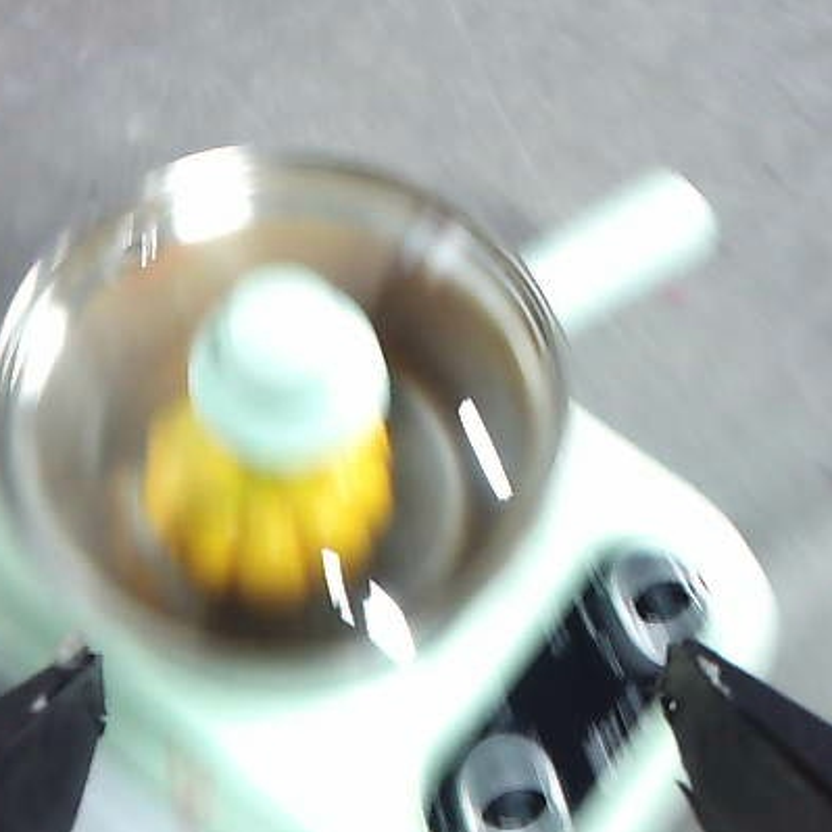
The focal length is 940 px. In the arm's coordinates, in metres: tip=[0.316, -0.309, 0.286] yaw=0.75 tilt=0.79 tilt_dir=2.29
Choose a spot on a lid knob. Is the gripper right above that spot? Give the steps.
Lid knob: pixel (290, 363)
Spot straight below the gripper: (379, 796)
Error right in the image ≈ -0.021 m
Error up in the image ≈ 0.083 m
Image right, in the arm's axes = (cos(yaw), sin(yaw)) = (cos(0.75), sin(0.75)) = (0.732, 0.682)
Image up, in the arm's axes = (-sin(yaw), cos(yaw)) = (-0.682, 0.732)
Move = error right × image right + error up × image up = -0.021 × (0.732, 0.682) + 0.083 × (-0.682, 0.732) = (-0.072, 0.046) m
Goal = tip + move = (0.316, -0.309) + (-0.072, 0.046) = (0.244, -0.263) m
Distance to move = √((-0.072)² + 0.046²) = 0.085 m
Lined up (within 0.02 m)? 0.085 ≥ 0.02, so no
